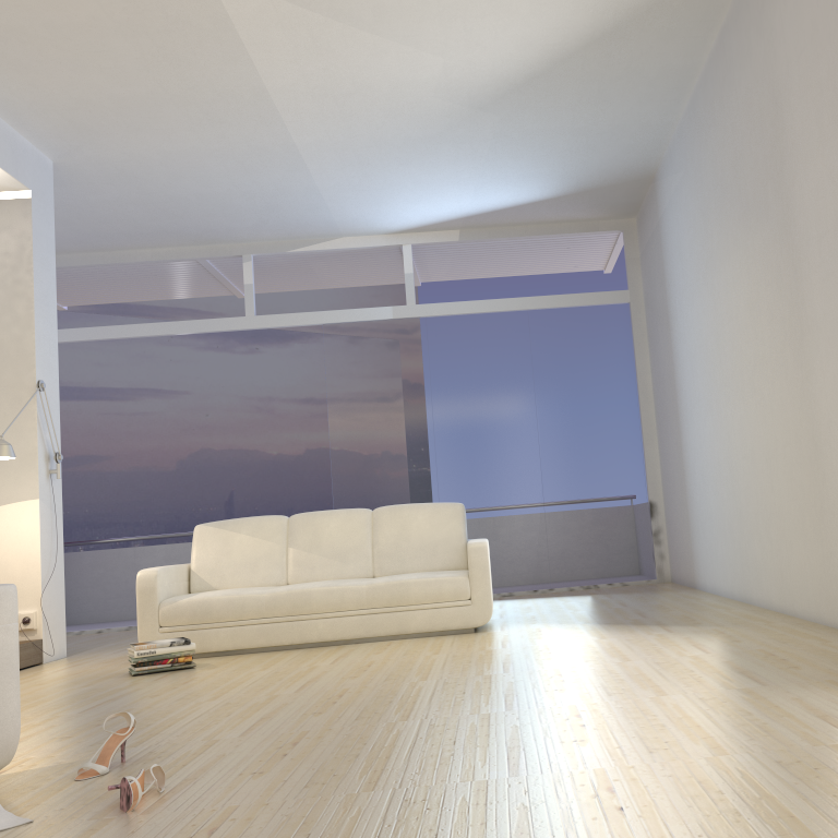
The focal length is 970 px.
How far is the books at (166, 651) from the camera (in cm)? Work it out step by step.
Opposite edges: (128, 654), (195, 649)
True span: about 37.6 cm
Apparent span = sqrt((195 - 128)^2 + (654 - 649)^2) = 67 px
Depth = focal length * true span / apparent span = 970 * 37.6 / 67 = 544.4 cm
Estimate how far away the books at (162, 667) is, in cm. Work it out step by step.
Opposite edges: (129, 671), (194, 662)
True span: about 36.8 cm
Apparent span = sqrt((194 - 129)^2 + (671 - 662)^2) = 66 px
Depth = focal length * true span / apparent span = 970 * 36.8 / 66 = 540.8 cm
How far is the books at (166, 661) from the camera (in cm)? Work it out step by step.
Opposite edges: (133, 664), (192, 659)
True span: about 33.3 cm
Apparent span = sqrt((192 - 133)^2 + (664 - 659)^2) = 59 px
Depth = focal length * true span / apparent span = 970 * 33.3 / 59 = 547.5 cm
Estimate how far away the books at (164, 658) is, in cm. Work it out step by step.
Opposite edges: (129, 661), (191, 657)
True span: about 35.1 cm
Apparent span = sqrt((191 - 129)^2 + (661 - 657)^2) = 62 px
Depth = focal length * true span / apparent span = 970 * 35.1 / 62 = 549.1 cm
